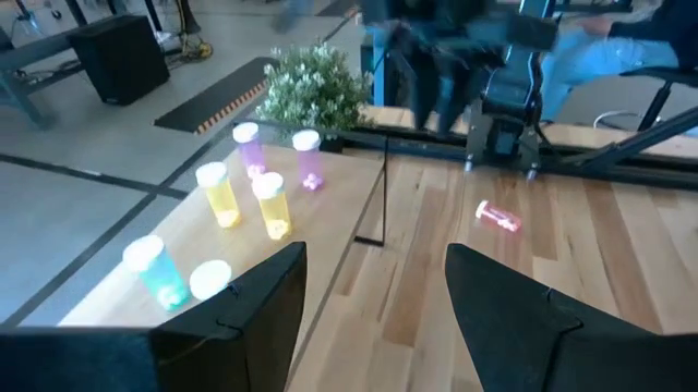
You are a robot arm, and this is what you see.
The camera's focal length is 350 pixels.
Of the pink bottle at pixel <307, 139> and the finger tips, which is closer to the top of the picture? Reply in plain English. The pink bottle at pixel <307, 139> is nearer the top of the picture than the finger tips.
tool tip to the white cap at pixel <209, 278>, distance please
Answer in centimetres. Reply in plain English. Distance from the fingertips to the white cap at pixel <209, 278>: 15.5 centimetres.
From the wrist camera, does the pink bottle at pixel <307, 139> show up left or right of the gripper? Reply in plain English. Measured against the claw, the pink bottle at pixel <307, 139> lies left.
